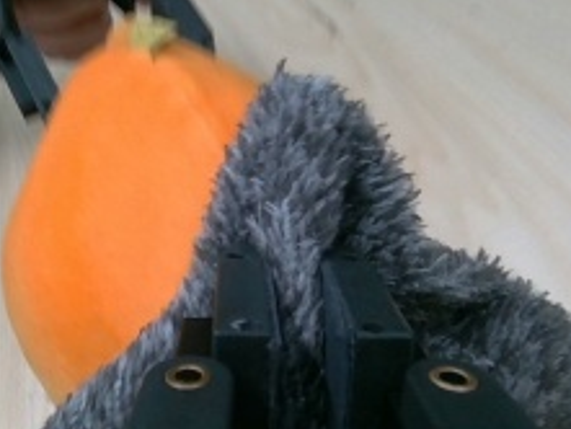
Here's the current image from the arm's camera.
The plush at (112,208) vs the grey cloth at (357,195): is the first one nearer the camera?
No.
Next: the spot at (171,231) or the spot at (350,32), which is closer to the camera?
The spot at (171,231).
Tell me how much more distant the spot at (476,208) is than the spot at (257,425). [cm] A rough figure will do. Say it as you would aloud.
Eighteen centimetres.
